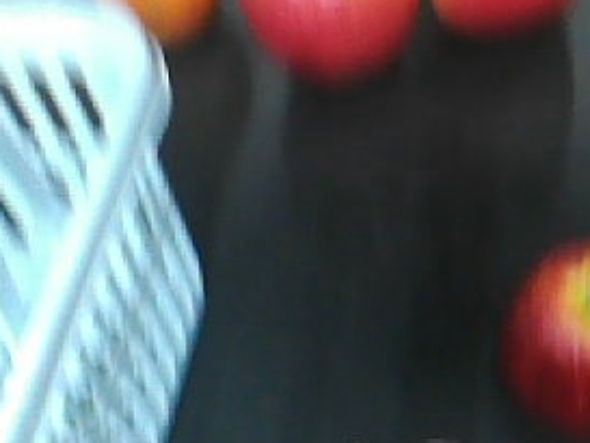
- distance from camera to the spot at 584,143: 0.513 meters
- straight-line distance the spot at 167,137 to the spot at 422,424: 0.225 meters
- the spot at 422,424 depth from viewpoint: 0.435 meters
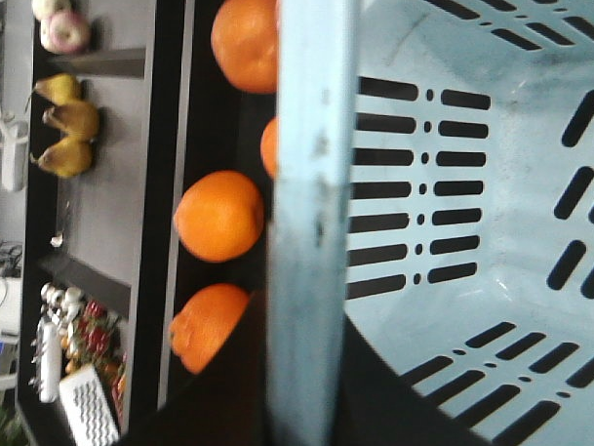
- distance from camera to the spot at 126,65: 0.804 meters
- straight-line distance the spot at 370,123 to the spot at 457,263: 0.116 meters
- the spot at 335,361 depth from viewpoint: 0.076 meters
